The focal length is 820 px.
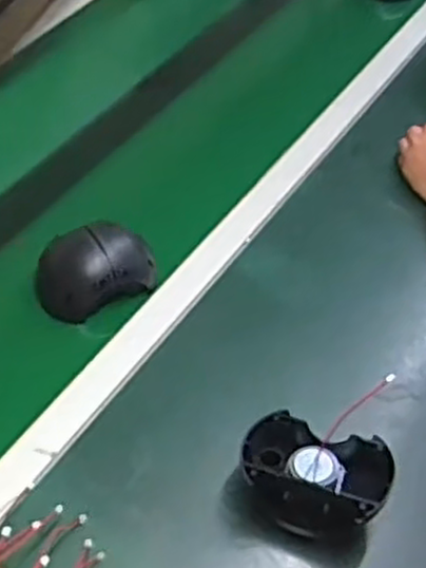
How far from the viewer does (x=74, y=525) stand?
0.722 meters

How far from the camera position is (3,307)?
909mm

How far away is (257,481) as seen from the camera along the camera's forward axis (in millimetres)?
715

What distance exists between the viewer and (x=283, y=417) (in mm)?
751

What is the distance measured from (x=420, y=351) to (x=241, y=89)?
1135mm

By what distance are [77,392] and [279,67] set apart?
1.306 meters

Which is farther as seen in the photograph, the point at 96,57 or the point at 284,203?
the point at 96,57

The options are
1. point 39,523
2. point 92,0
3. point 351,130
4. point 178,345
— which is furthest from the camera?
point 92,0

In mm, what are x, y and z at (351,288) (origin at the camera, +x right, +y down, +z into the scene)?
(161, 6, 948)

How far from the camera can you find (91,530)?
728mm

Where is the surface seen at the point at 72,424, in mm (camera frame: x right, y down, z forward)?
(-135, 135, 789)

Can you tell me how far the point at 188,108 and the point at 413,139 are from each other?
896 mm

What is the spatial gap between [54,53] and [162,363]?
2.139 ft

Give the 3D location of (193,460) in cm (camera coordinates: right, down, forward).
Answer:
(-1.9, 17.1, 78.8)

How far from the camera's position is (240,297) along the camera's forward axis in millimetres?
899

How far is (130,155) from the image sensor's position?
159.5cm

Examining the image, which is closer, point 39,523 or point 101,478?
point 39,523

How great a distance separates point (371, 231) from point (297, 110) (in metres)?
0.868

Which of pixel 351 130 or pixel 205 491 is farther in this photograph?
pixel 351 130

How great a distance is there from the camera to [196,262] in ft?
3.064

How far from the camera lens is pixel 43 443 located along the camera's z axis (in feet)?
2.550

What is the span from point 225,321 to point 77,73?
614mm

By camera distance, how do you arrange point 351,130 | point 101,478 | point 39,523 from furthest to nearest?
point 351,130 → point 101,478 → point 39,523
